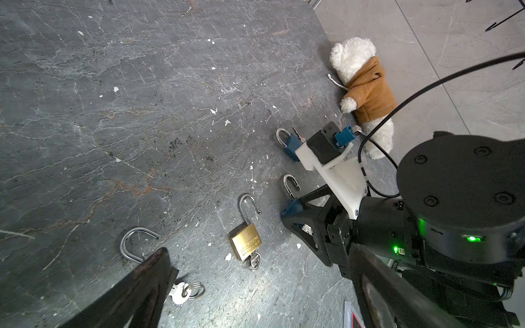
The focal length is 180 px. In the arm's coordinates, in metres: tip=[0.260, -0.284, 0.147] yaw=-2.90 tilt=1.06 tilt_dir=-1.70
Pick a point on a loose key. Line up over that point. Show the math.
Loose key: pixel (180, 292)
Spot straight below the gripper: (192, 260)
Offset right in the picture ≈ -0.008 m
Offset up in the picture ≈ -0.025 m
Picture right, in the arm's axes = (cos(yaw), sin(yaw)) = (cos(-2.90), sin(-2.90)) = (-0.971, -0.239)
Picture up, in the arm's axes = (-sin(yaw), cos(yaw)) = (0.239, -0.971)
Move = offset right · picture right + offset up · picture up = -0.008 · (-0.971, -0.239) + (-0.025) · (0.239, -0.971) = (0.002, 0.026) m
Goal = tip + move = (0.260, -0.284) + (0.002, 0.026) = (0.262, -0.258) m
Distance to move = √(0.002² + 0.026²) = 0.026 m
Lined up before moving (within 0.02 m)? 0.026 ≥ 0.02, so no
